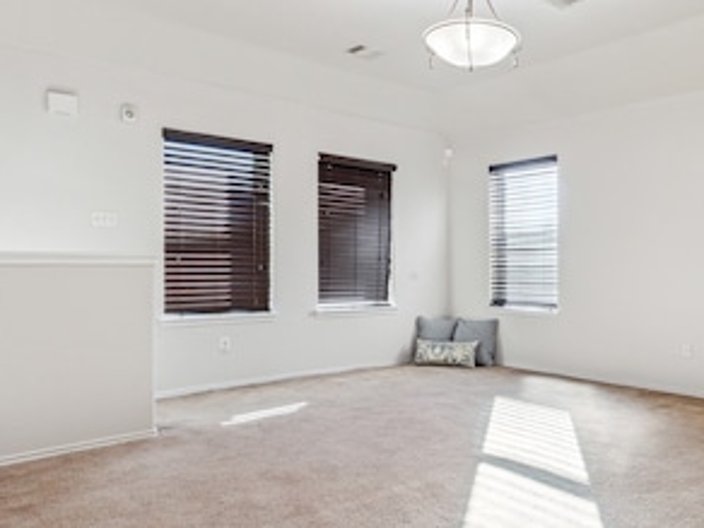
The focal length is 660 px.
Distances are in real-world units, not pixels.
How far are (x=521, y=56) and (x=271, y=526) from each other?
4.18 metres

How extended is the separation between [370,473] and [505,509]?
2.87ft

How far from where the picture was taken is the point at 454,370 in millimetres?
6698

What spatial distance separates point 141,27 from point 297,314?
2770 millimetres

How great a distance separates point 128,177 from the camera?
5.68 m

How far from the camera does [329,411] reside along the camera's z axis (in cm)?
508

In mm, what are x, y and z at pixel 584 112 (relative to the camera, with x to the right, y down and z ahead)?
(2234, -1456, 5982)

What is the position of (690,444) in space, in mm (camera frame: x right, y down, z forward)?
(2058, 1105, 3681)

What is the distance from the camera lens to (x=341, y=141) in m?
6.83

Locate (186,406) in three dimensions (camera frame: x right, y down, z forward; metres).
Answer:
(-1.19, 1.09, 5.49)

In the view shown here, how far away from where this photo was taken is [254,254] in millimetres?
6372

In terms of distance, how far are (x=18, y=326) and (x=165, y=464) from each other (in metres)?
1.14

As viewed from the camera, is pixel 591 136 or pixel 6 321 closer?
pixel 6 321

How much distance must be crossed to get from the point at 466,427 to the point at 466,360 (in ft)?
8.30

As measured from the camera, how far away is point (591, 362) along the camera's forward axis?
5998 millimetres

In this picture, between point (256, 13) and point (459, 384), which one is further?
point (459, 384)

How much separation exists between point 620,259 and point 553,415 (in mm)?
1896

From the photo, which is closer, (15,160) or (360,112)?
(15,160)

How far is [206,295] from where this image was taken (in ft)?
20.1

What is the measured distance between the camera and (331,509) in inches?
121

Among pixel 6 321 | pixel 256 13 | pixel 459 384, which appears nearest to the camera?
pixel 6 321

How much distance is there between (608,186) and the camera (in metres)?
5.80

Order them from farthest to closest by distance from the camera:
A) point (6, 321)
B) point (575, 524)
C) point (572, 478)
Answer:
point (6, 321) → point (572, 478) → point (575, 524)
